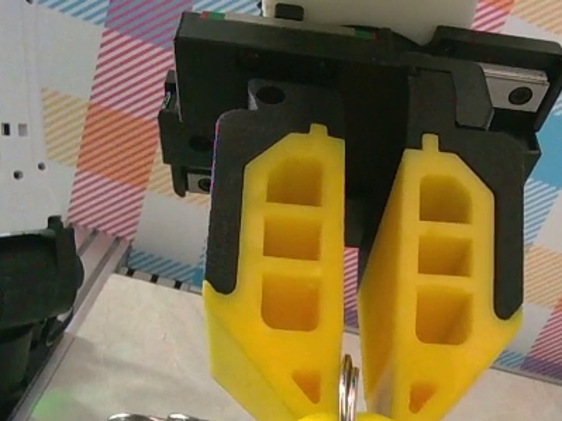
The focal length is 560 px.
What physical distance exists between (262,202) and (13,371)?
1.266 ft

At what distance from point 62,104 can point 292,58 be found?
61.7 centimetres

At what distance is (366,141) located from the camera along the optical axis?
13.8 centimetres

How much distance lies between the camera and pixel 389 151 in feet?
0.452

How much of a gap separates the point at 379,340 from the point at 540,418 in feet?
2.122

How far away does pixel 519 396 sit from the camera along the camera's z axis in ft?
2.216

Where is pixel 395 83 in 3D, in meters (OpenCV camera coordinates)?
(0.026, -0.029, 0.127)

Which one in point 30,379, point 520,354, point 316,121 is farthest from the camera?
point 520,354

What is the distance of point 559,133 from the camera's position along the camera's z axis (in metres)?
0.694

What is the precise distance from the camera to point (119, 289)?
63.3 centimetres

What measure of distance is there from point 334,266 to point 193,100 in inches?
2.22

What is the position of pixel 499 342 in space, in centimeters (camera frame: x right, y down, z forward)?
(4.1, 2.5, 10.0)

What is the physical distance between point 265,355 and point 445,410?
0.113 ft

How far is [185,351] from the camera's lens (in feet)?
1.850

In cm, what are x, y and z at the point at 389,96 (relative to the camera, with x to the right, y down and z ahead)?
(2.6, -2.7, 12.9)

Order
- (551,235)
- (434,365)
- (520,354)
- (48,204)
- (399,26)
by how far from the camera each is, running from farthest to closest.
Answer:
(520,354) > (551,235) > (48,204) > (399,26) > (434,365)

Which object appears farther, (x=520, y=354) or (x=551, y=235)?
(x=520, y=354)

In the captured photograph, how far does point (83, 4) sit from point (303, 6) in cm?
57.2

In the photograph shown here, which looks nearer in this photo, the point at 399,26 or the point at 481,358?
the point at 481,358

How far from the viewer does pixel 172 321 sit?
0.605 m

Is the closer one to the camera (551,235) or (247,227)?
(247,227)

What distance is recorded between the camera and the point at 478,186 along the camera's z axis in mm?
112

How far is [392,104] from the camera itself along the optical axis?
130mm
